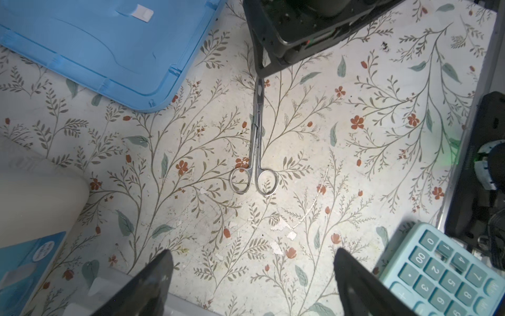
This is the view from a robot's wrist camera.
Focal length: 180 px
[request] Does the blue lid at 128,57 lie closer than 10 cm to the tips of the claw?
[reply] No
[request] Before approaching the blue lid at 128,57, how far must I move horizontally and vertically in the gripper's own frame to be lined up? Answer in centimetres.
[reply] 16.4 left / 9.4 up
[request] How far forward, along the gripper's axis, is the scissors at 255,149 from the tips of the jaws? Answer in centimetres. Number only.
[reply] 14.8
